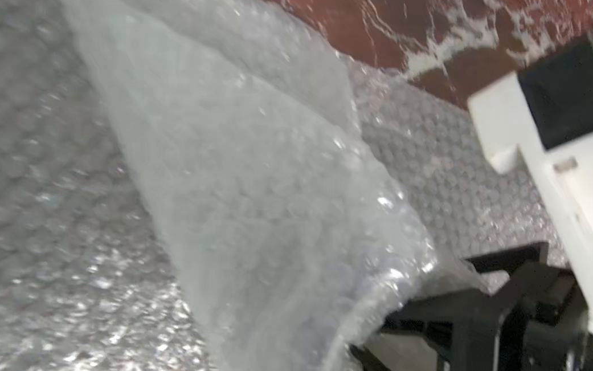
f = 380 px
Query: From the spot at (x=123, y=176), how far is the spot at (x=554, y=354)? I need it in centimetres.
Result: approx 18.4 cm
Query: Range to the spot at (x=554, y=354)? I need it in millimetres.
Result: Looks like 101 mm.
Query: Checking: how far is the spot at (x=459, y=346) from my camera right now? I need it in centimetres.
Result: About 11.5 cm from the camera.
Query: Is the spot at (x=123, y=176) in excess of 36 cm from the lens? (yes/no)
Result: No.
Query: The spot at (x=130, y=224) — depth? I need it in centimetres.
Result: It's 18.8 cm away.
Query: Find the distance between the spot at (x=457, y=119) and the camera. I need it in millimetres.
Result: That's 262 mm.
